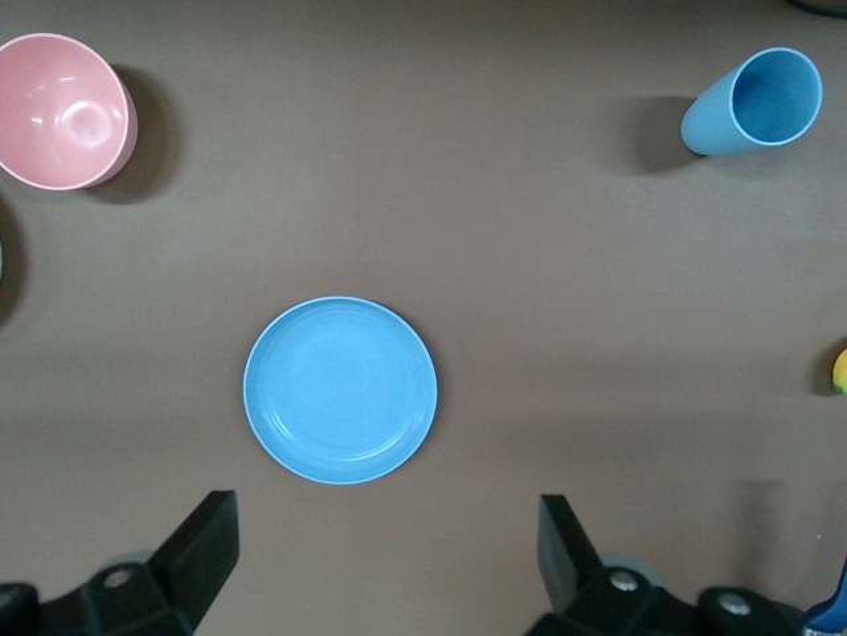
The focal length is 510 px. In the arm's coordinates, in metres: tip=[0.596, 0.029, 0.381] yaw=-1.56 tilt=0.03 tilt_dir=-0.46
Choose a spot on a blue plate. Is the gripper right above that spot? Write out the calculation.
Blue plate: at (339, 376)
Spot straight below the gripper: (409, 344)
Offset right in the image ≈ -0.074 m
Offset up in the image ≈ -0.034 m
Image right, in the arm's axes = (cos(yaw), sin(yaw)) = (cos(-1.56), sin(-1.56)) = (0.011, -1.000)
Image up, in the arm's axes = (-sin(yaw), cos(yaw)) = (1.000, 0.011)
Move = offset right × image right + offset up × image up = -0.074 × (0.011, -1.000) + (-0.034) × (1.000, 0.011) = (-0.035, 0.074) m
Target = tip + move = (0.596, 0.029) + (-0.035, 0.074) = (0.561, 0.103) m
Distance to move = √((-0.035)² + 0.074²) = 0.082 m
Lined up (within 0.02 m)? 0.082 ≥ 0.02, so no
